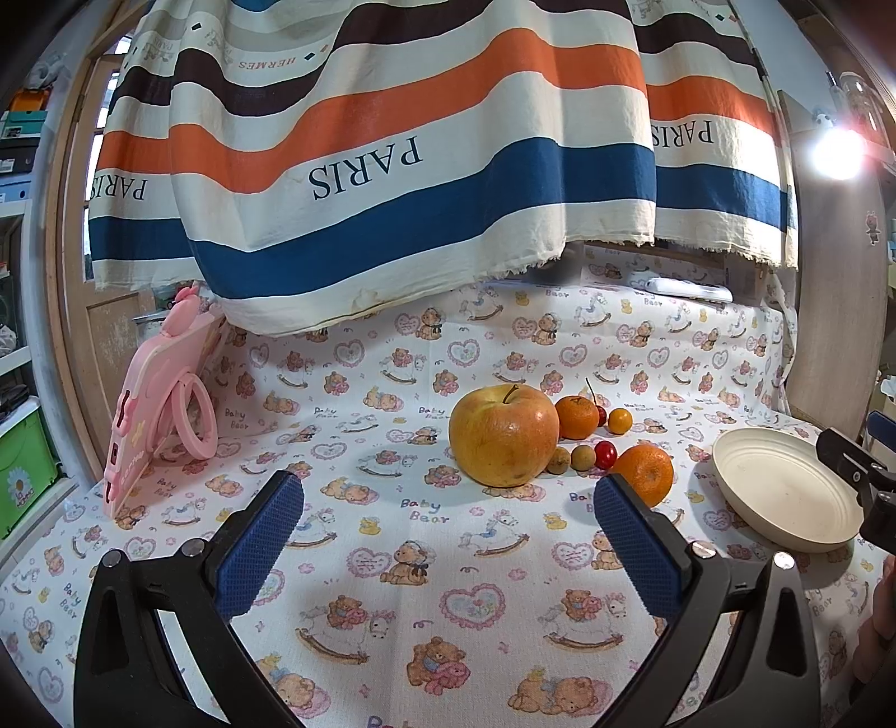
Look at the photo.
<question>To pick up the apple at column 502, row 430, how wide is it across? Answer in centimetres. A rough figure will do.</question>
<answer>around 9 cm</answer>
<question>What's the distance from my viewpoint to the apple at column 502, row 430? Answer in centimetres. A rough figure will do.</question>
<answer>around 24 cm</answer>
